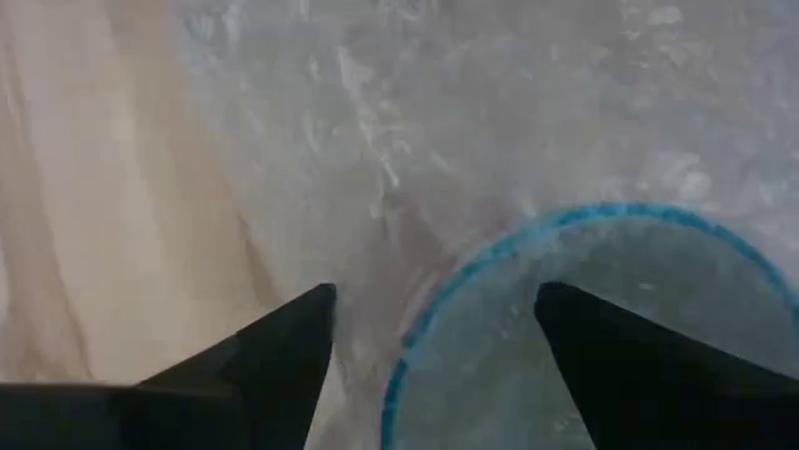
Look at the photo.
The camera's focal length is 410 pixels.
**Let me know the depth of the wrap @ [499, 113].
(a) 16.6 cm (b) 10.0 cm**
a

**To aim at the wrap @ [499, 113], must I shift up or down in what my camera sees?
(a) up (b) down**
a

